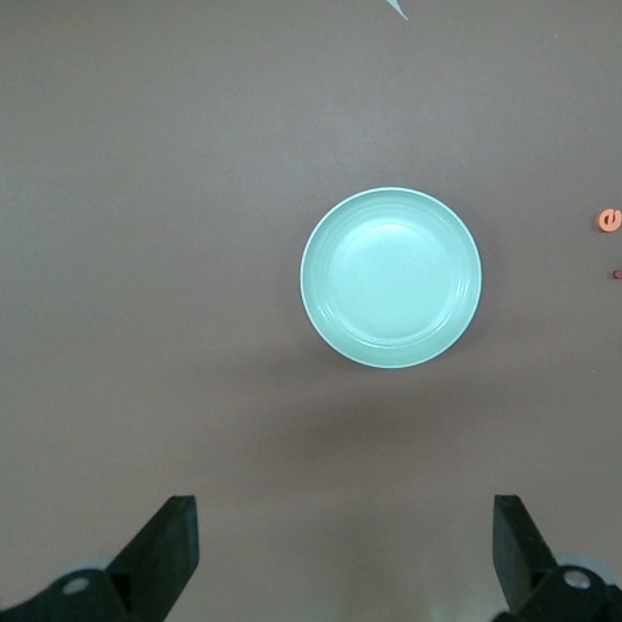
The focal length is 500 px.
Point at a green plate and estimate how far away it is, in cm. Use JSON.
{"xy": [390, 271], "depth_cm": 56.5}
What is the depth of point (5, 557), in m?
0.62
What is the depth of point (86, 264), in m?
0.56
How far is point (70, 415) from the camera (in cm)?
59.0
